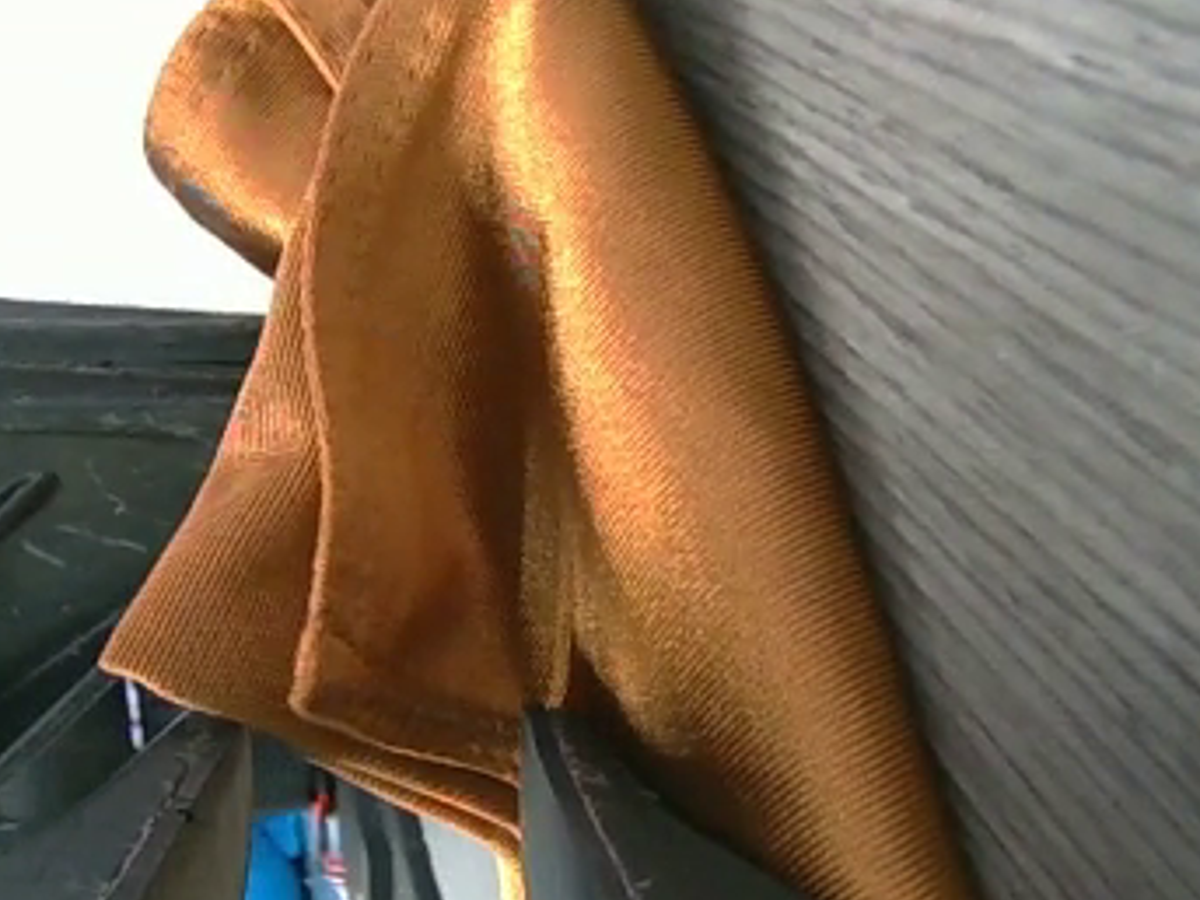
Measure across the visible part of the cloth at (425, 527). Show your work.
Real size: about 6.8 cm
Edge pixels: (121, 629), (808, 399)
Size in the image = sqrt((808 - 121)^2 + (629 - 399)^2) = 724 px
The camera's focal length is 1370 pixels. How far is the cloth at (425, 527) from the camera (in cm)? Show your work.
Depth = focal length * real size / size in the image = 1370 * 6.8 / 724 = 12.9 cm
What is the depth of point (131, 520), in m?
0.159
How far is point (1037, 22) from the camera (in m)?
0.079
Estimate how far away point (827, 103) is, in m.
0.105
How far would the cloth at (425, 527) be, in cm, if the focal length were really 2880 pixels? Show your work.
Depth = focal length * real size / size in the image = 2880 * 6.8 / 724 = 27.0 cm
